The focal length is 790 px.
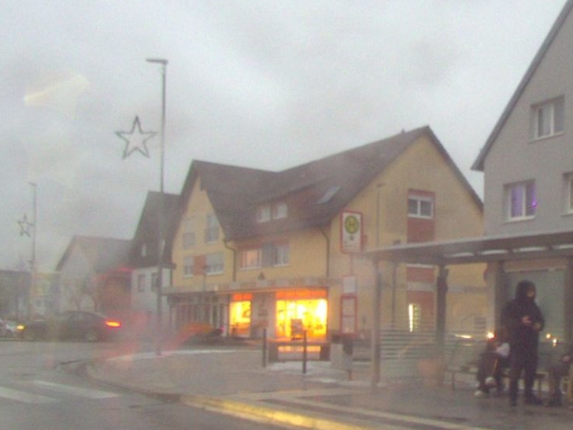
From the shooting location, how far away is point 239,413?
10977mm

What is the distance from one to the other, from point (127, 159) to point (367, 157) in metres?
26.3

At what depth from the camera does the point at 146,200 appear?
2787 inches

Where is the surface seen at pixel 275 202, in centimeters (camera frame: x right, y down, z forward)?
(-60, -71, 4866)

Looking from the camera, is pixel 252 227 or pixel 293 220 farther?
pixel 252 227

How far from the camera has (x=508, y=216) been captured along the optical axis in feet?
95.9

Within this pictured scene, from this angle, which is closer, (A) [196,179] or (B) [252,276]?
(B) [252,276]

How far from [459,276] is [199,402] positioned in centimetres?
3574

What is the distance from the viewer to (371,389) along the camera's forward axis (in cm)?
1306

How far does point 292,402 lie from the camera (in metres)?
11.1

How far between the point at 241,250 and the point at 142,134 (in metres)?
28.2

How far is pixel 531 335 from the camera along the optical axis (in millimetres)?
10462

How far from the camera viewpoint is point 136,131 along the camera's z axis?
23.7 m

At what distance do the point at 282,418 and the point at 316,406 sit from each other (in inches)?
19.0

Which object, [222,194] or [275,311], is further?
[222,194]

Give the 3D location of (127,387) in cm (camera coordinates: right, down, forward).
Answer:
(-300, 322, 1545)

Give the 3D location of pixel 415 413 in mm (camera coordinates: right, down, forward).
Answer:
(1591, 2390, 9531)

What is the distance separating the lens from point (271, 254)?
157 ft

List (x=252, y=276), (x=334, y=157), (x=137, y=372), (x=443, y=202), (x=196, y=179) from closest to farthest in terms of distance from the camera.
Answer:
1. (x=137, y=372)
2. (x=443, y=202)
3. (x=252, y=276)
4. (x=334, y=157)
5. (x=196, y=179)

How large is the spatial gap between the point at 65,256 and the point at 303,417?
77949 millimetres

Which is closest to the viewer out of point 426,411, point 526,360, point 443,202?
point 426,411

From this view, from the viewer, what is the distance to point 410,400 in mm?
11152

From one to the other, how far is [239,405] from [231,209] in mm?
44589
